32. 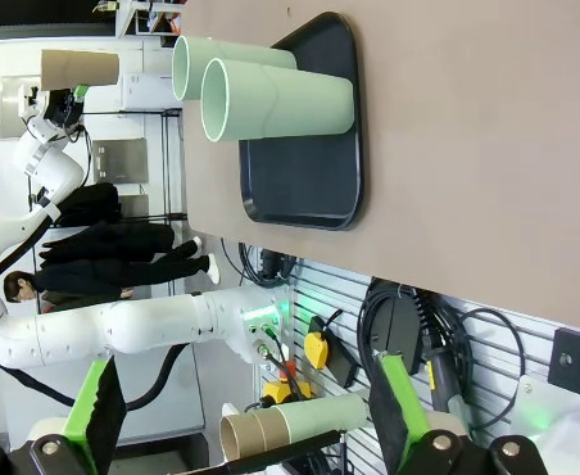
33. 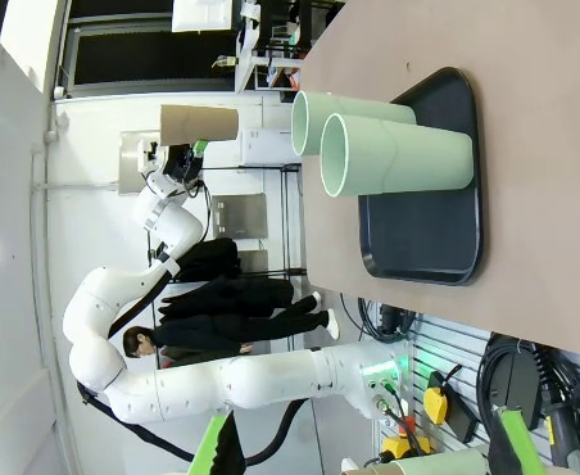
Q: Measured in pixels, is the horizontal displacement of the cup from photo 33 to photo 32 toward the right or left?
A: left
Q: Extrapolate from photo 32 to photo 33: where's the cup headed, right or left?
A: right
